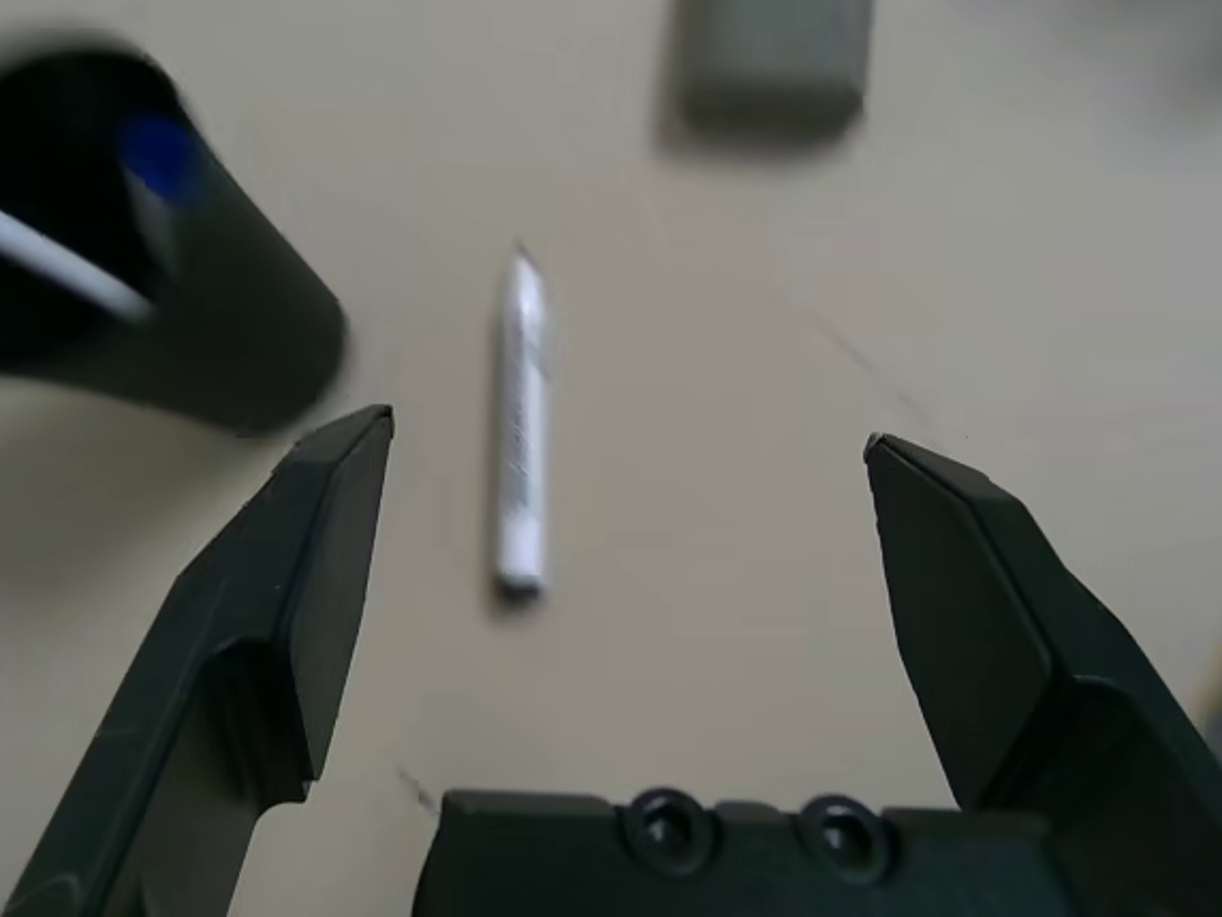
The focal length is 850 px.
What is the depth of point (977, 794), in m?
0.087
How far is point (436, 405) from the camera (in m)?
0.291
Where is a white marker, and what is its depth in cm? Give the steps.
Position in the image: (520, 548)
Edges: (521, 249), (521, 595)
Size in the image = 595 − 249 = 346 px
Actual size ≈ 12.0 cm
Depth = focal length × actual size ÷ size in the image = 850 × 12.0 ÷ 346 = 29.5 cm
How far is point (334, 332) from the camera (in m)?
0.292
